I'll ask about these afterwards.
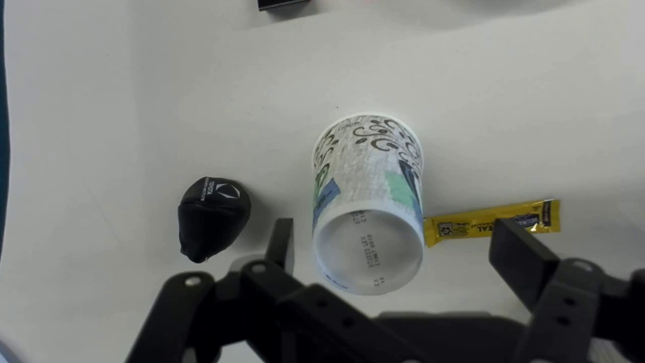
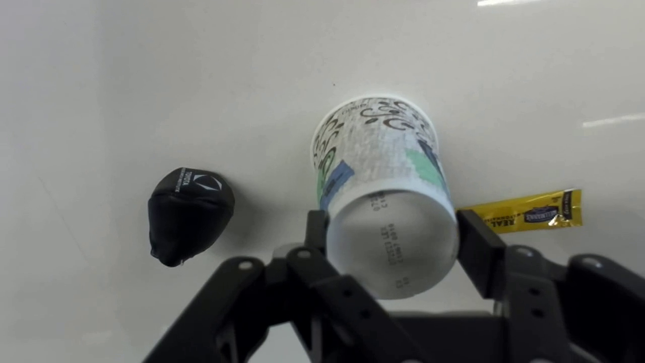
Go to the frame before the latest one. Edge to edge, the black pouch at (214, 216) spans 5.1 cm.
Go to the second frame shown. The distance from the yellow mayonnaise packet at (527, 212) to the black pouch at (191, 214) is 23.5 cm.
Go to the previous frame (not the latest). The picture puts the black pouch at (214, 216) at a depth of 27.3 cm.
